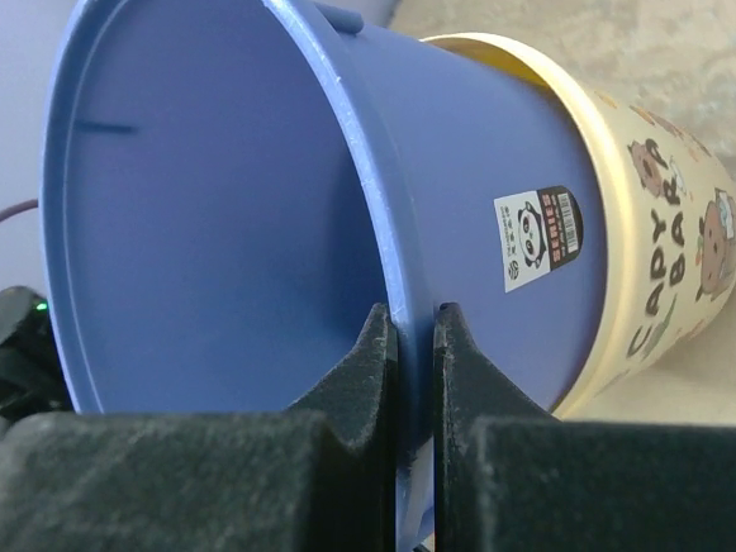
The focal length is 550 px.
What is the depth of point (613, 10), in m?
0.611
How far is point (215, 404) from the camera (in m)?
0.283
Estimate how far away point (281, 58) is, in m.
0.226
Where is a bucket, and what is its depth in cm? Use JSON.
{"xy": [305, 169], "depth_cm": 27.9}
